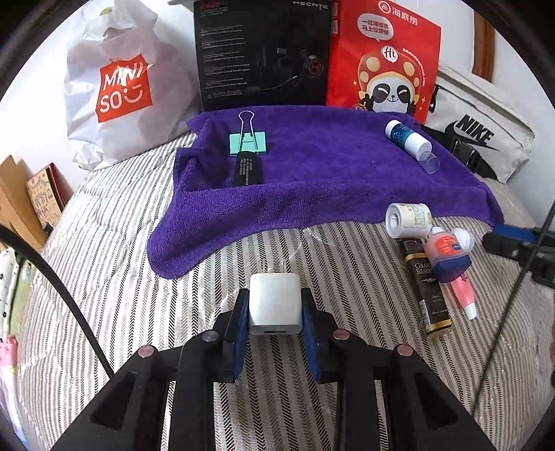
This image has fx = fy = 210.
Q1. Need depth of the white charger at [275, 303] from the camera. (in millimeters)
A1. 101 millimeters

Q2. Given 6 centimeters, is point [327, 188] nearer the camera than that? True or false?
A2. False

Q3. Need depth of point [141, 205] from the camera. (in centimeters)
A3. 18.8 centimeters

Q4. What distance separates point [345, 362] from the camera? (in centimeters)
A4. 6.2 centimeters

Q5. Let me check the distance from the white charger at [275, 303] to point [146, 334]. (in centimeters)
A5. 8.8 centimeters

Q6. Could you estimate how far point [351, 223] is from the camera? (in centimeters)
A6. 16.5 centimeters

